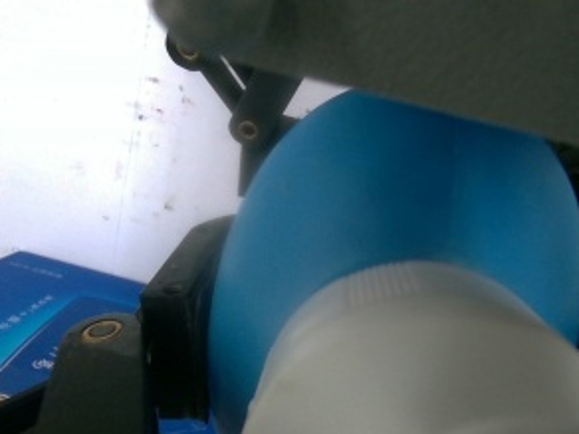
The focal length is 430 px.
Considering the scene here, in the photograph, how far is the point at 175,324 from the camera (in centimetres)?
8.6

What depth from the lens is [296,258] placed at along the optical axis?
0.245ft

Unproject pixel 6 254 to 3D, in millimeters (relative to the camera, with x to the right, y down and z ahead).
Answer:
(-258, 35, 407)

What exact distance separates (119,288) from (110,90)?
16.5cm

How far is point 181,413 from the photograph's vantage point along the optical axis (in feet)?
0.295

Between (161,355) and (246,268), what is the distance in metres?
0.027

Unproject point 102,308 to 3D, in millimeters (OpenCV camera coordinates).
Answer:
(-145, 71, 342)

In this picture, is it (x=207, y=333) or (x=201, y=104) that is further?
(x=201, y=104)

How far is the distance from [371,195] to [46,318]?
1.034ft

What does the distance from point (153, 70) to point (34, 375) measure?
9.06 inches

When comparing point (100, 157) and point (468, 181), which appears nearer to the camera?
point (468, 181)

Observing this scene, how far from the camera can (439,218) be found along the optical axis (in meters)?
0.070

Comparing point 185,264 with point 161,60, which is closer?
point 185,264

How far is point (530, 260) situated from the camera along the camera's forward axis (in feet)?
0.241

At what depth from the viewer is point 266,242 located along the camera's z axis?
0.079 meters

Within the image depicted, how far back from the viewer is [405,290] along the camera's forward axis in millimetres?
59

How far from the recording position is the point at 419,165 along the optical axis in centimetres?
7.2

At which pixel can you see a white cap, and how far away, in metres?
(429,367), 0.047 metres
